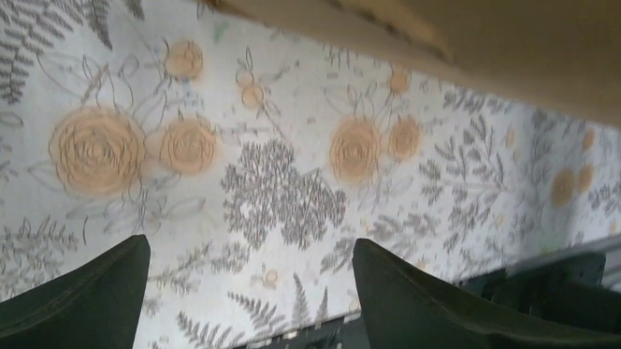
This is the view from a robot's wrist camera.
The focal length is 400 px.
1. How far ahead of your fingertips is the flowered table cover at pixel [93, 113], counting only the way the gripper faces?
Approximately 2 inches
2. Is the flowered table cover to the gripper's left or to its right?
Left
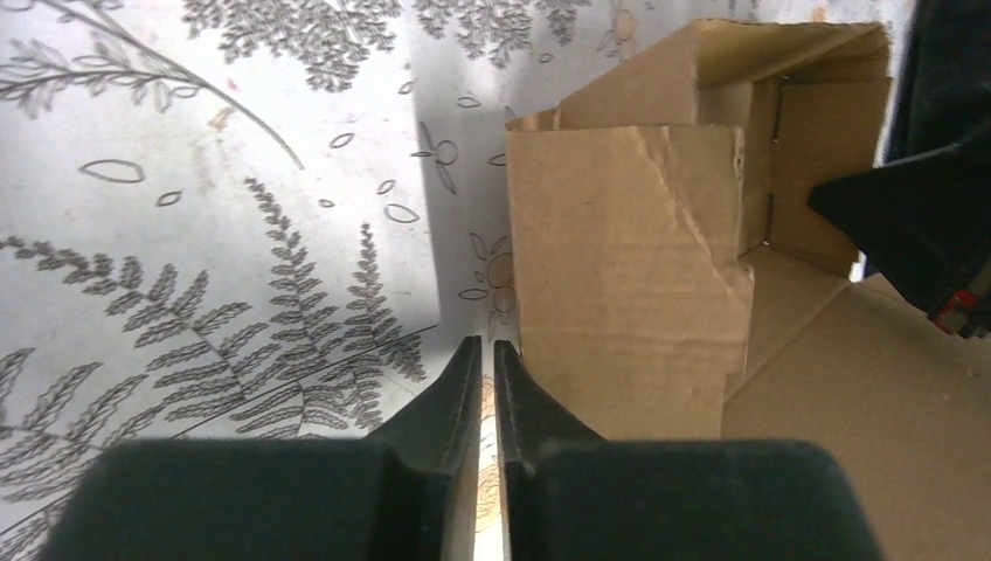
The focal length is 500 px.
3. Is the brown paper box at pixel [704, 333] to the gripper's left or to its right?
Right
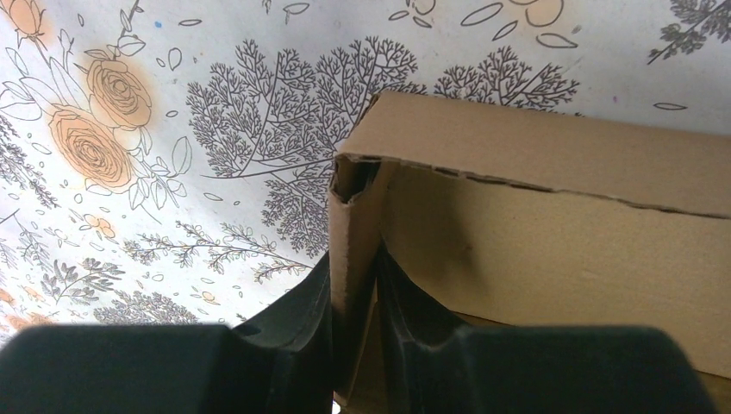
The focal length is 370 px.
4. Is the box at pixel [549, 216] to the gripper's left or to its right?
Right
